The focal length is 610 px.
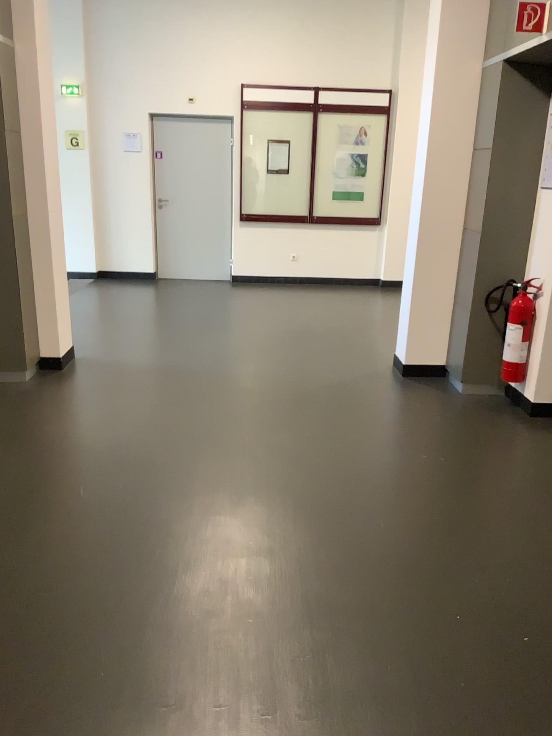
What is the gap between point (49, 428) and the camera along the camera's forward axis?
342 centimetres

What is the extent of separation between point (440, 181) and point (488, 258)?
0.62m

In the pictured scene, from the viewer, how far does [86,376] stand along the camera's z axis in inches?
167

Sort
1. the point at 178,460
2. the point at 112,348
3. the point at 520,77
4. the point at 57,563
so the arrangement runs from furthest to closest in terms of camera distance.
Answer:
the point at 112,348 → the point at 520,77 → the point at 178,460 → the point at 57,563

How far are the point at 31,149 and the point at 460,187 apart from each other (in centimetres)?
279

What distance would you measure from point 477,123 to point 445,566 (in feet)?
9.53

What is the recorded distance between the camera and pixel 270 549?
2408 millimetres

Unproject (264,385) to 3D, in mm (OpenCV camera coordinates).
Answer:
(-87, 133, 4195)

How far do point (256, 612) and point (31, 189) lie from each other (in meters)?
3.11

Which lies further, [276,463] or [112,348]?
[112,348]

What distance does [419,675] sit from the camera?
1833mm

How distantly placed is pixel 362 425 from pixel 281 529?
48.2 inches

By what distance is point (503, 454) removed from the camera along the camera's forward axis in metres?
3.31

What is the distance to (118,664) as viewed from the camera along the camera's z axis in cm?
183

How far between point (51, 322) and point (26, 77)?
1.57 m

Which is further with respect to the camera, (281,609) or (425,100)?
(425,100)

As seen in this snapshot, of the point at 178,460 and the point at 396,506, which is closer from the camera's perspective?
the point at 396,506

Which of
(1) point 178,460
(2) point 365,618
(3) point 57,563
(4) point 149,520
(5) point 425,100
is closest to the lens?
(2) point 365,618

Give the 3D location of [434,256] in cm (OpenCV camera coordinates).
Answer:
(109, -76, 427)

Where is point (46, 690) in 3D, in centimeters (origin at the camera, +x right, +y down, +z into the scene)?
(-65, 92, 173)

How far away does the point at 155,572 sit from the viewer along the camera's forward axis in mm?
2252

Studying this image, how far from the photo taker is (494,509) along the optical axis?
2764 millimetres

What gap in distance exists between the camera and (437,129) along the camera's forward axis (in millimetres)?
4023
